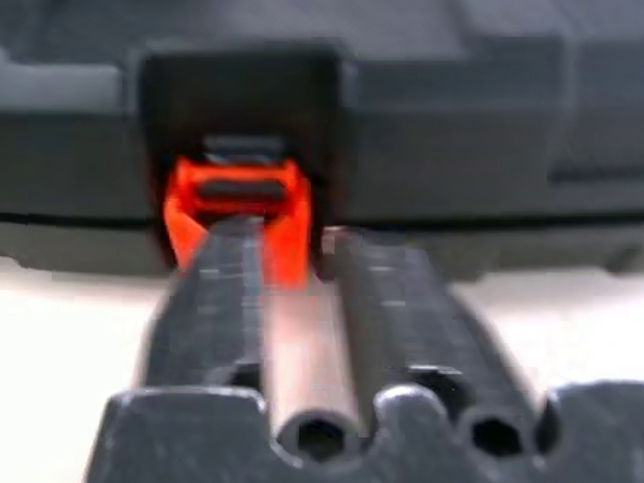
Operator: Okay, the point at (195,2) versus the point at (429,298): which one's closer to the camera?
Robot: Should be the point at (429,298).
Operator: What's the z-distance of the orange latch located at (233,202) from the camera?
Robot: That's 11.4 cm.
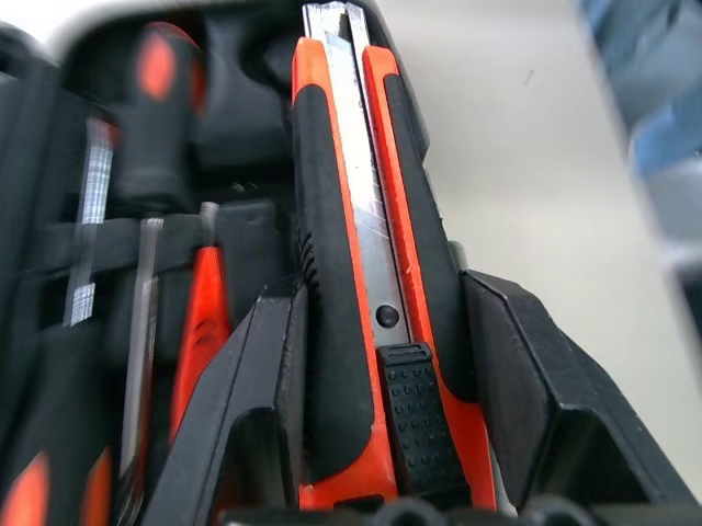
Operator: Okay, the point at (471,443) versus the point at (22,432): which one's closer to the camera?
Robot: Should be the point at (471,443).
Operator: What's the z-distance of the utility knife located at (366,275) from the camera?
Robot: That's 9.6 cm.
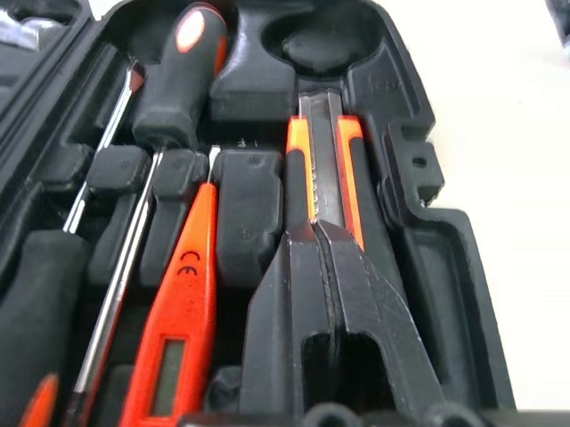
Operator: Okay, the point at (435,296) versus the utility knife located at (326,168): which one's closer to the camera?
Robot: Should be the point at (435,296).
Operator: What's the z-distance of the point at (205,82) from the camera?
Robot: That's 14.2 cm.
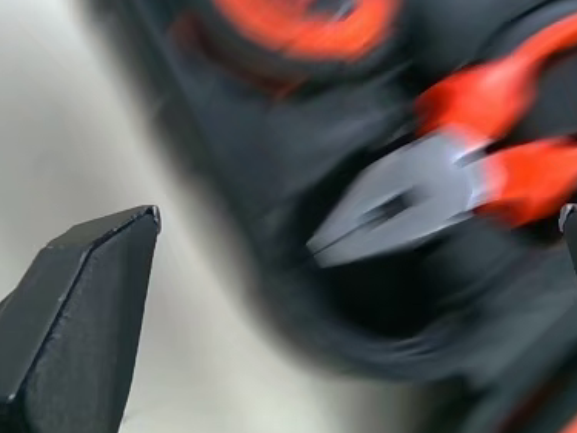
Operator: What's the z-distance of the black tool case located at (285,225) from the camera?
Robot: That's 12.8 cm.
